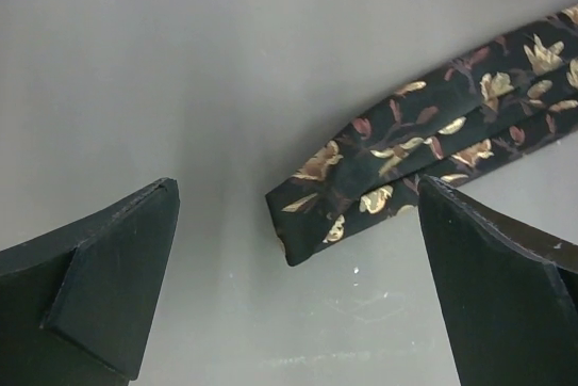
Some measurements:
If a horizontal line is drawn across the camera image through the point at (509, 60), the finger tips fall below it.
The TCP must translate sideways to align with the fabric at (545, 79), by 6 inches to the right.
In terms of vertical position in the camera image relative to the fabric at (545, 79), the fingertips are further down.
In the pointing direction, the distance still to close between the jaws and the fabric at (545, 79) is 5 inches.
